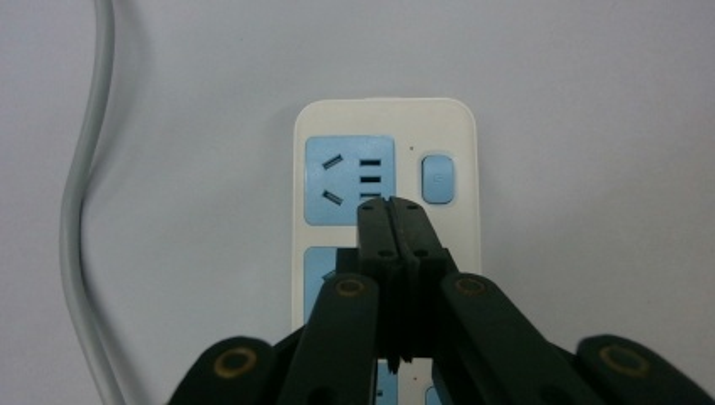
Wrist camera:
Question: How wide is the small blue switch where the fingers would close on it? (in meters)
Answer: 0.012 m.

Question: Roughly how far is the power strip at (383, 181) from the blue socket at (349, 179) in the actual scene? (in meters)
Answer: 0.013 m.

Question: What is the real-world size of the small blue switch at its longest? (in meters)
Answer: 0.018 m.

